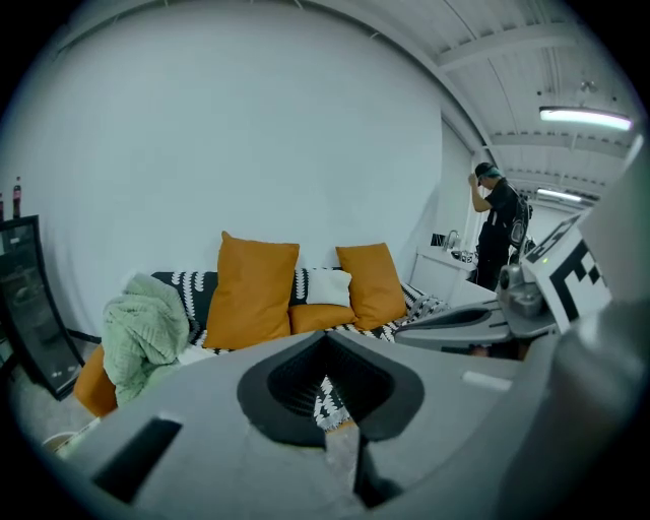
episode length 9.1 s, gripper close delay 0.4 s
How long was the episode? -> The episode was 9.1 s long.
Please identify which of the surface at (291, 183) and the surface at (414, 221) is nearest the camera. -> The surface at (291, 183)
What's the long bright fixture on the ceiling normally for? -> Lighting the room
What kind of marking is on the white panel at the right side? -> Black blocky squares, like a fiducial marker
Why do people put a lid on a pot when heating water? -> It traps heat so the water boils faster.
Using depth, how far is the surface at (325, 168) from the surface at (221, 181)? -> 551mm
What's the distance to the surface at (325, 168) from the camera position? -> 798mm
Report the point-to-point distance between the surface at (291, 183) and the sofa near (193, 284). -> 729mm
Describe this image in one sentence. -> A wide-angle wrist or gripper camera view of a sofa with orange cushions against a plain white wall, with a person in a black cap standing in the background on the right.
